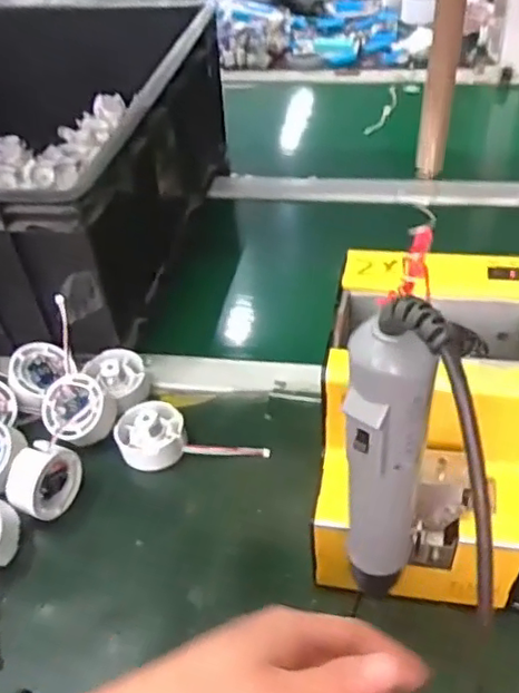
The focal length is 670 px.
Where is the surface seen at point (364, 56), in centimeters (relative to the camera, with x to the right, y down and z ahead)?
(17.0, -45.6, 115.0)

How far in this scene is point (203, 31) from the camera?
797 mm

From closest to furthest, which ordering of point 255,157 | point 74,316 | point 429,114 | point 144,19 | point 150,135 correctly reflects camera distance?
point 429,114 → point 74,316 → point 150,135 → point 144,19 → point 255,157

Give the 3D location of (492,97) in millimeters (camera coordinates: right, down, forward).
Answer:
(351, -365, 1062)

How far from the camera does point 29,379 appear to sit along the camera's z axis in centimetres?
57.4

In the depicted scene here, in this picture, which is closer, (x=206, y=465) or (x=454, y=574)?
(x=454, y=574)

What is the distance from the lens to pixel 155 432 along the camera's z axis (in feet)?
1.73

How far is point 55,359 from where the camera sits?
59.4 centimetres

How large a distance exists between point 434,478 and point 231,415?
0.737 feet

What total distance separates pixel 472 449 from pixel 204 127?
72.1cm

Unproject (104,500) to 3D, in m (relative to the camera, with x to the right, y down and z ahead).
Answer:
(-0.123, 0.123, 0.517)

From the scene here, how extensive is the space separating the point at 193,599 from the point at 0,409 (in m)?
0.25

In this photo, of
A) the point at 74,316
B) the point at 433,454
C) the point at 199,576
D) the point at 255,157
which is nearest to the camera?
the point at 433,454

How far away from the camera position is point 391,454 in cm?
26.1

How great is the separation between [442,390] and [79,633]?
10.86 inches

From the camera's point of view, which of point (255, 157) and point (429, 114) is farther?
point (255, 157)

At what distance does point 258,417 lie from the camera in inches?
22.01

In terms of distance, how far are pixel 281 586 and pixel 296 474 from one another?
9.6 cm

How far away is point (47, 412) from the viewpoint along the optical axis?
552mm

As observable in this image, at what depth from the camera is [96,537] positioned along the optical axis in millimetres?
477

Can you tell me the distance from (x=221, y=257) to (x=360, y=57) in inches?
19.21

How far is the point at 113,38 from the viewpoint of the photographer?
90.1cm
